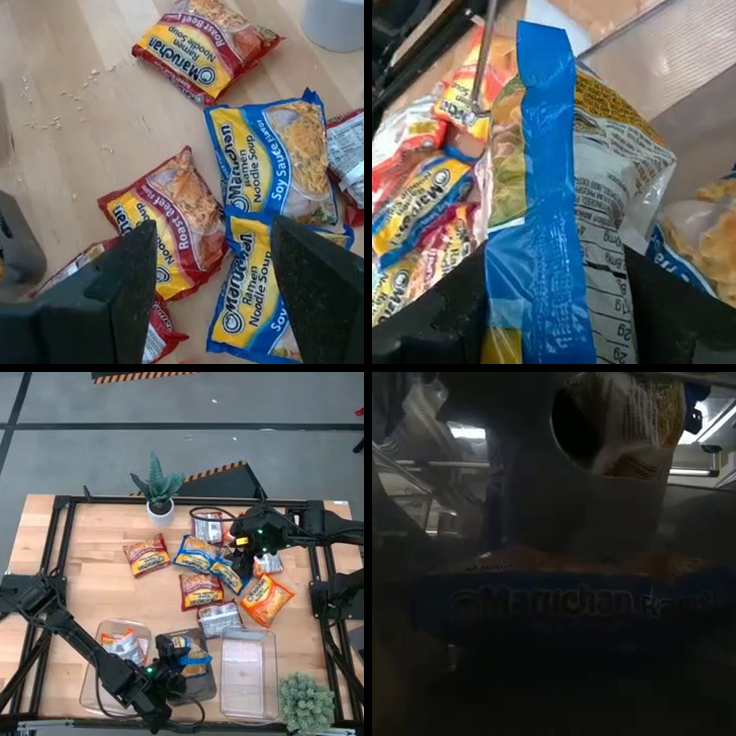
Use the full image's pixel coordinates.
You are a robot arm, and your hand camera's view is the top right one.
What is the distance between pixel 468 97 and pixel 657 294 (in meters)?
0.35

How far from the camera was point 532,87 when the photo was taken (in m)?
0.10

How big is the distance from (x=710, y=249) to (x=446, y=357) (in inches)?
5.03

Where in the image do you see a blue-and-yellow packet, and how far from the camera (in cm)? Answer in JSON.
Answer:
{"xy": [539, 205], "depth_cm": 7.9}

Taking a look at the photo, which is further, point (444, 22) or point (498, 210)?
point (444, 22)

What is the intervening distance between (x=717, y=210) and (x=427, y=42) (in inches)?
23.46

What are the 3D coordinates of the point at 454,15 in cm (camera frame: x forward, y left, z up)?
(57.0, 15.1, 25.0)

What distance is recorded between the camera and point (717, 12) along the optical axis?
26.7 centimetres

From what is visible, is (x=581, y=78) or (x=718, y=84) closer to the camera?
(x=581, y=78)

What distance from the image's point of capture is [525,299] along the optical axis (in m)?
0.07

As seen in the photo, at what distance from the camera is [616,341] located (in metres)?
0.08

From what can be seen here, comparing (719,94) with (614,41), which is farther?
(614,41)

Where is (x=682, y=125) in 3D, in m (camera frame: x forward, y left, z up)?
(0.251, -0.079, 0.035)

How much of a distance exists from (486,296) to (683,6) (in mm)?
283

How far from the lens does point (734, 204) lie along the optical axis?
15.7 centimetres

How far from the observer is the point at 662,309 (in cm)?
7.0

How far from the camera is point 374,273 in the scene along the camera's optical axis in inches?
14.95

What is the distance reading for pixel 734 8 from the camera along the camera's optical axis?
0.26m
